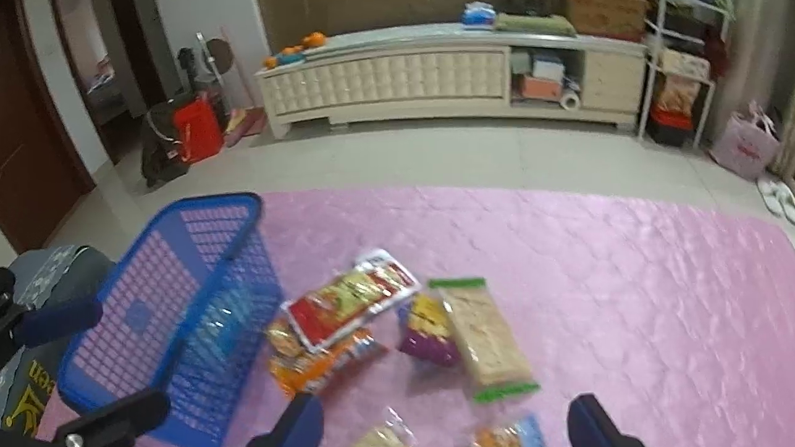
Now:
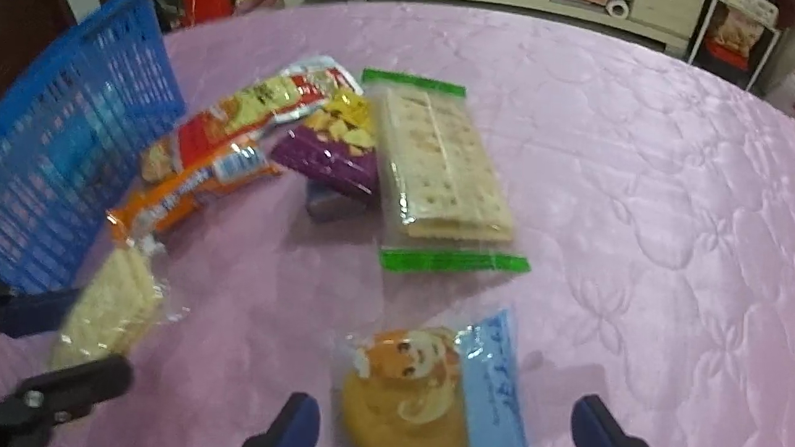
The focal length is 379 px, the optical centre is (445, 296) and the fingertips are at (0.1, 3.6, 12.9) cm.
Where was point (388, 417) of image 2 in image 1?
out of view
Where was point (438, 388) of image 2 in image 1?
out of view
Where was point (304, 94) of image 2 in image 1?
[383, 289]
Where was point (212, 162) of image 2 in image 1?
[348, 347]
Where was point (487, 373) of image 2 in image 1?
[531, 440]
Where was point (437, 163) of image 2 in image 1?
[486, 342]
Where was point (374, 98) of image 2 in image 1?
[437, 299]
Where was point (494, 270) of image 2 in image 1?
[523, 392]
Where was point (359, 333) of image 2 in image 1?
[465, 433]
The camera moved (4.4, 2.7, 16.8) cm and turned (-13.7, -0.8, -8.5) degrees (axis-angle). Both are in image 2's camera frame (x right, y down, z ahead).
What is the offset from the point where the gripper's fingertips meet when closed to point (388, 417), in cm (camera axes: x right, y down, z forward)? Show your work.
Match in image 1: out of view, so can't triangulate
Depth by eye: about 12.0 cm
Right of the camera: about -1.9 cm
Down from the camera: about 4.0 cm
From the fingertips = (right, down, depth) - fingertips = (-1.9, 4.0, 12.0) - (0.1, 3.6, 12.9) = (-2.0, 0.4, -0.9) cm
If I closed now, would that point be between the fingertips? yes
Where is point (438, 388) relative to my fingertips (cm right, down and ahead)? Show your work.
Match in image 1: out of view, so can't triangulate
Depth by eye: about 12.2 cm
Right of the camera = (x - centre x) * depth / focal length = (438 - 445) * 12.2 / 379 = -0.2 cm
Down from the camera = (y - centre y) * depth / focal length = (388 - 296) * 12.2 / 379 = 3.0 cm
From the fingertips = (right, down, depth) - fingertips = (-0.2, 3.0, 12.2) - (0.1, 3.6, 12.9) = (-0.3, -0.6, -0.7) cm
If I closed now, would that point be between the fingertips? yes
